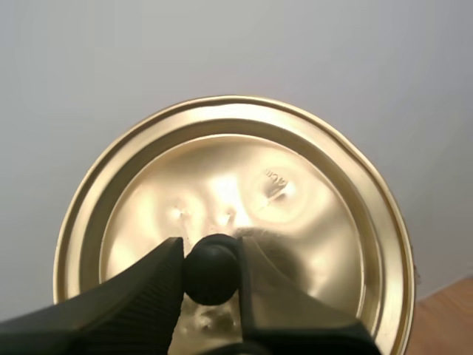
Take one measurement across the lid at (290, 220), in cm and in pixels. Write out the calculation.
True size ≈ 15.7 cm
Edge pixels: (79, 187), (407, 239)
Size in pixels = sqrt((407 - 79)^2 + (239 - 187)^2) = 332 px
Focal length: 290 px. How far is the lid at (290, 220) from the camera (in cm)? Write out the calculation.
Distance = focal length * true size / size in pixels = 290 * 15.7 / 332 = 13.7 cm
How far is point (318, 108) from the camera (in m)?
0.353
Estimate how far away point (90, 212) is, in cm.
14.4
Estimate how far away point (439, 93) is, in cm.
37.8
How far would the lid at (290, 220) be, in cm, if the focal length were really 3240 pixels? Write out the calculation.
Distance = focal length * true size / size in pixels = 3240 * 15.7 / 332 = 153.2 cm
